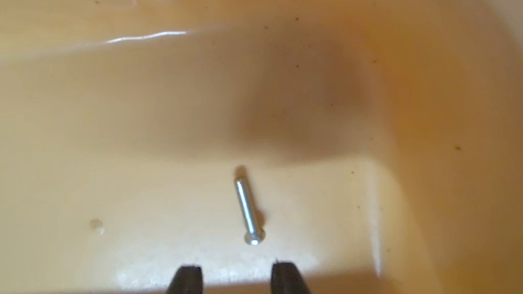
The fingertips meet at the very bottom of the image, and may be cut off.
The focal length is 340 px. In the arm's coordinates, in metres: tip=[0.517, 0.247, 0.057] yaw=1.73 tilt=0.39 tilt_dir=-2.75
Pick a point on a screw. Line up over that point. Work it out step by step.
Screw: pixel (254, 236)
Going straight down, the gripper lands at: (241, 231)
Error right in the picture ≈ 0.005 m
Error up in the picture ≈ -0.002 m
Picture right, in the arm's axes = (cos(yaw), sin(yaw)) = (cos(1.73), sin(1.73)) = (-0.159, 0.987)
Picture up, in the arm's axes = (-sin(yaw), cos(yaw)) = (-0.987, -0.159)
Move = error right · picture right + error up · picture up = 0.005 · (-0.159, 0.987) + (-0.002) · (-0.987, -0.159) = (0.001, 0.005) m
Goal = tip + move = (0.517, 0.247) + (0.001, 0.005) = (0.518, 0.252) m
Distance to move = √(0.001² + 0.005²) = 0.005 m
Lined up already (within 0.02 m)? 0.005 < 0.02, so yes
